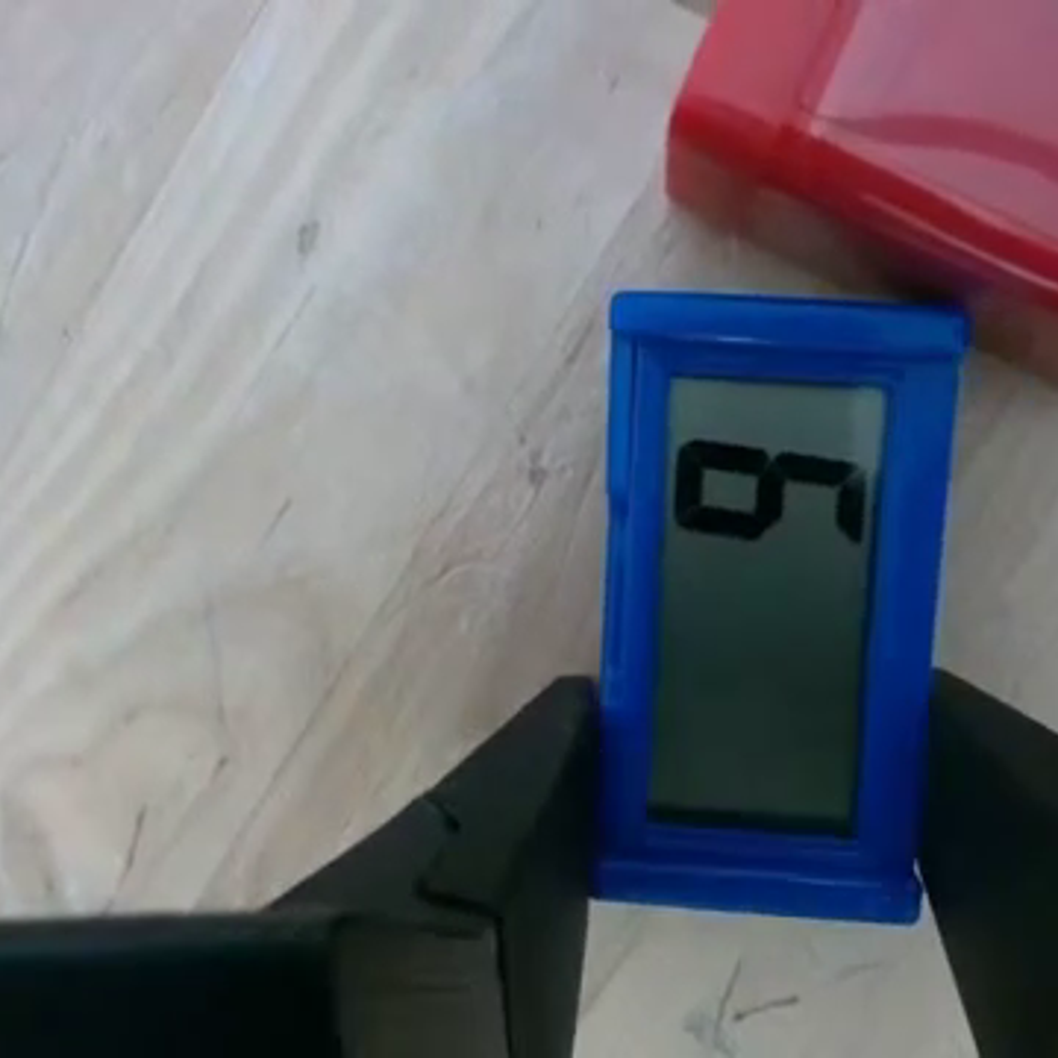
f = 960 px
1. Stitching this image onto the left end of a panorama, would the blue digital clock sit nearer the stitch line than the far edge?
Yes
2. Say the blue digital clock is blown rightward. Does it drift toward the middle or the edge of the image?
The edge
